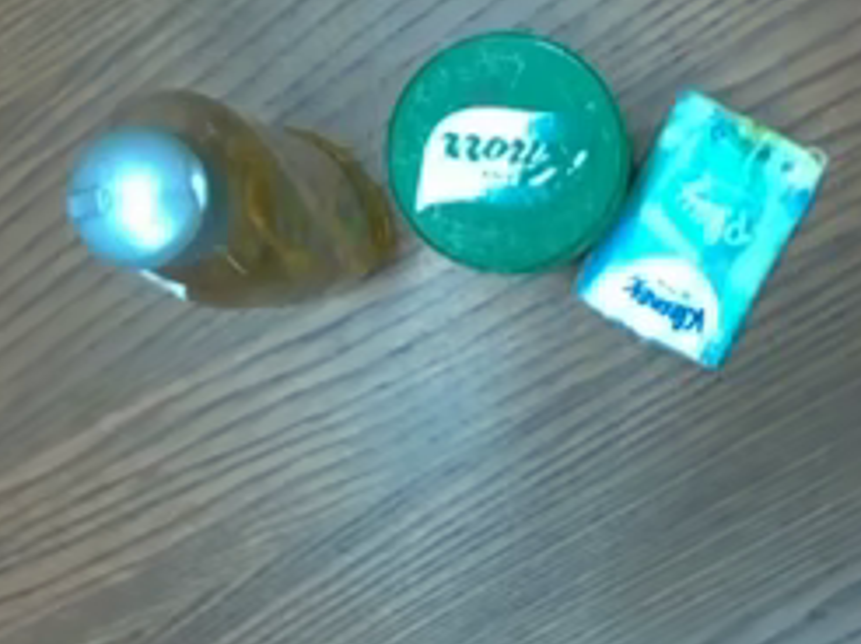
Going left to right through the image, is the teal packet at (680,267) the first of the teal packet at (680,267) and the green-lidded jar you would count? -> no
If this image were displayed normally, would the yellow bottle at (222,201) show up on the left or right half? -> left
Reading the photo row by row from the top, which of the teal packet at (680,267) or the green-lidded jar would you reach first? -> the green-lidded jar
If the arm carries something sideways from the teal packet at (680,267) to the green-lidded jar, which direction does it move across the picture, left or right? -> left
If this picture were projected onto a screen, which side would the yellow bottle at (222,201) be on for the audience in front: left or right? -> left
